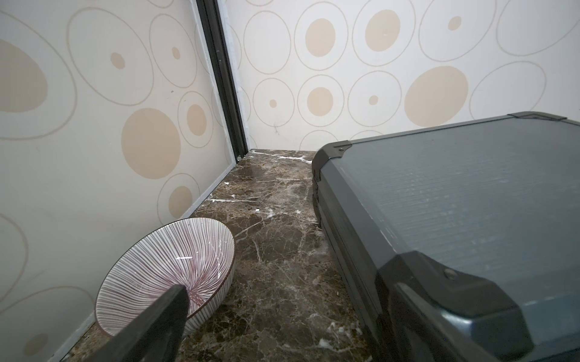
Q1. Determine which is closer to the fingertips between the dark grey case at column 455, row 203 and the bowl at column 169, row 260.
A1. the dark grey case

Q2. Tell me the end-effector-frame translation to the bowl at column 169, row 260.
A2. left 13.3 cm, down 8.9 cm, forward 10.3 cm

